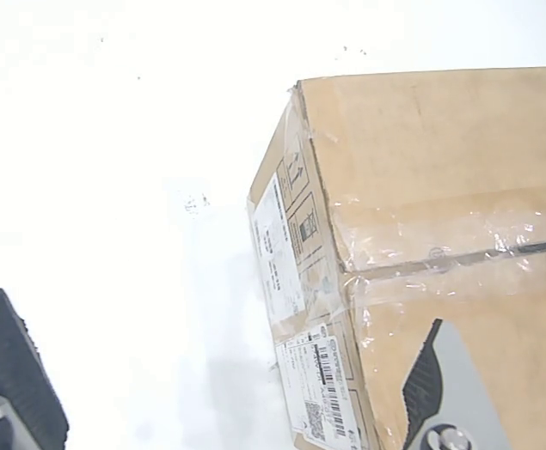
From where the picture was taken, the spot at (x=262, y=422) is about 33.9 cm away.
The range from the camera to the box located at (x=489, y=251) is 25.6 cm.
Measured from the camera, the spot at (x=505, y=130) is 28.8 cm away.
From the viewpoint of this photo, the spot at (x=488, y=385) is 22.8 cm away.
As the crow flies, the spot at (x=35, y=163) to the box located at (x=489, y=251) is 36.9 cm.
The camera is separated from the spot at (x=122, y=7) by 44.0 cm.
